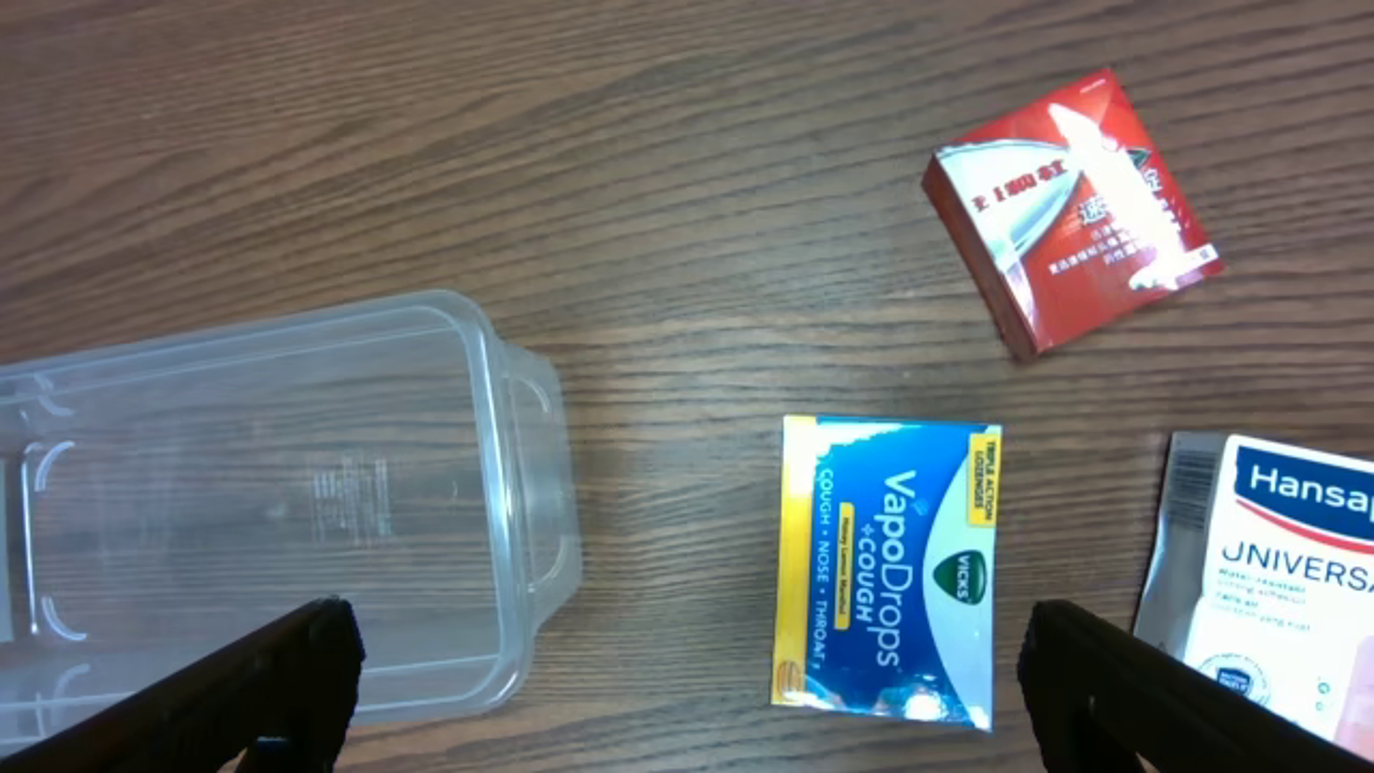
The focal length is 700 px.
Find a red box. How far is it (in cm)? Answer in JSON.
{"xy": [1053, 190], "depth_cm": 26.0}
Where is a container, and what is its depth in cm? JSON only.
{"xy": [265, 464], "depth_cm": 34.1}
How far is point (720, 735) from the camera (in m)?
0.30
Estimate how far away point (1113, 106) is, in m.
0.26
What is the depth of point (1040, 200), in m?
0.26
